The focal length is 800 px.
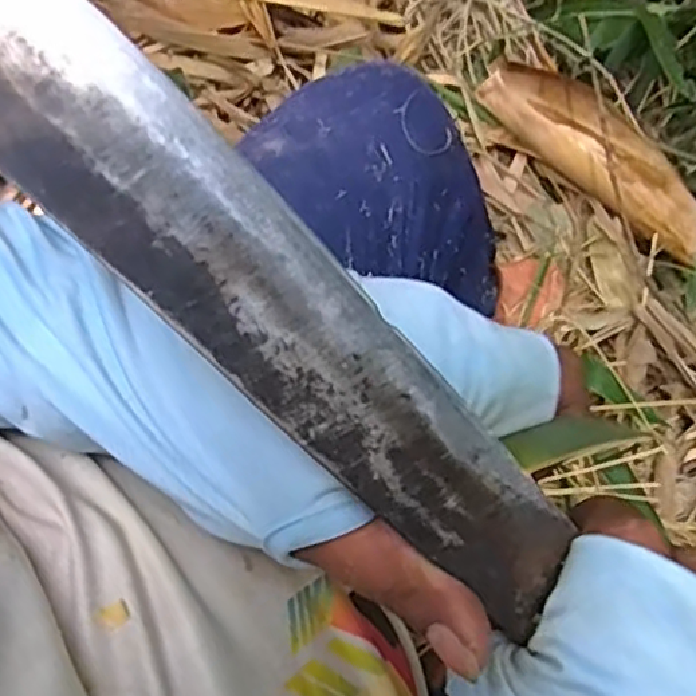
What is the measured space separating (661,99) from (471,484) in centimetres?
121.8

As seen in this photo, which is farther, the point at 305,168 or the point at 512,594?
the point at 305,168

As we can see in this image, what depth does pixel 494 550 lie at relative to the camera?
0.683ft

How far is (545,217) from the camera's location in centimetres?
104.4

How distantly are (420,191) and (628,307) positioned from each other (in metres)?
0.528

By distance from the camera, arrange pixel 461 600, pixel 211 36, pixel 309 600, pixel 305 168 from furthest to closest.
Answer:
1. pixel 211 36
2. pixel 305 168
3. pixel 309 600
4. pixel 461 600

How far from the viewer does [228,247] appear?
176 millimetres

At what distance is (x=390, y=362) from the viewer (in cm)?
19.0

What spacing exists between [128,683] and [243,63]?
0.920 meters

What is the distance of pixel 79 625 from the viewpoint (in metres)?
0.222

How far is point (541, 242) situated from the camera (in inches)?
40.66

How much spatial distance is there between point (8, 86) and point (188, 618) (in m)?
0.154

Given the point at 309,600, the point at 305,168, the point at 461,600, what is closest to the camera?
the point at 461,600

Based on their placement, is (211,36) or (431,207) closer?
(431,207)

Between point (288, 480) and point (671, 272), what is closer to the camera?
point (288, 480)

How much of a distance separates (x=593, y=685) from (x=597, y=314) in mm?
823

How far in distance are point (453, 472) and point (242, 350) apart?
62 mm

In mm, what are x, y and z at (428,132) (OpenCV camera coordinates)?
(51, -135, 512)

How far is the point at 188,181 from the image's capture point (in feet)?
0.561

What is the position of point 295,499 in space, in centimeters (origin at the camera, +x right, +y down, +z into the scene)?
(-1.4, 4.1, 21.1)

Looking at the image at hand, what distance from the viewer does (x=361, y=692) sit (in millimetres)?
274

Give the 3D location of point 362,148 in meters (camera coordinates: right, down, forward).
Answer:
(0.009, -0.121, 0.492)

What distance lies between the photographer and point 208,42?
1030 millimetres
